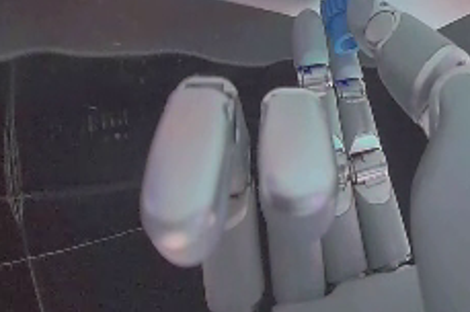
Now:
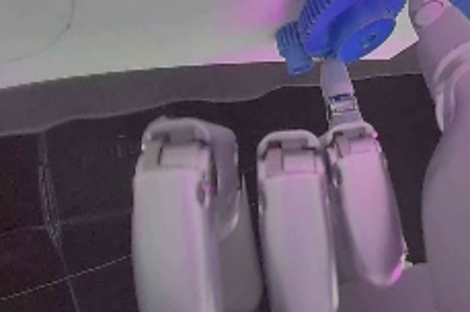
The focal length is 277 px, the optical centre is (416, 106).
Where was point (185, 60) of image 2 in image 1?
out of view
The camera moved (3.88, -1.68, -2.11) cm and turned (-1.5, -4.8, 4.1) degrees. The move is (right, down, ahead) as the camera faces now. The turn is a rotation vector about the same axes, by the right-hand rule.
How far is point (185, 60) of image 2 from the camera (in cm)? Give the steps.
Same point in image 1: out of view, so can't triangulate
Depth by eye ~ 12.0 cm
